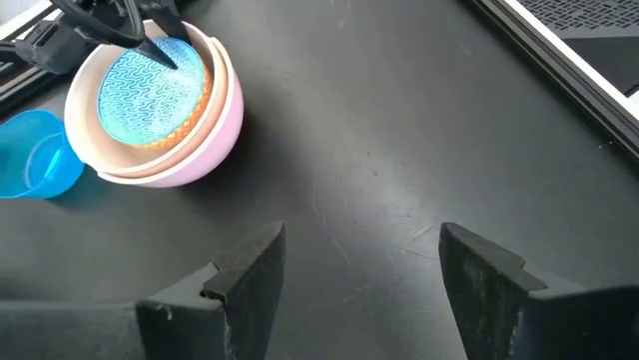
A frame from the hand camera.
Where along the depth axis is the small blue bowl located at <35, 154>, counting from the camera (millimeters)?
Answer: 464
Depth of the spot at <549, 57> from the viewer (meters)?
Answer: 0.352
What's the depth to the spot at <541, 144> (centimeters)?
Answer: 34.1
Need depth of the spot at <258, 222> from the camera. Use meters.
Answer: 0.379
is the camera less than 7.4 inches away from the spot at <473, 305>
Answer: yep
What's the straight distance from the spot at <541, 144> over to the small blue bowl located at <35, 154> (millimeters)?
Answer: 657
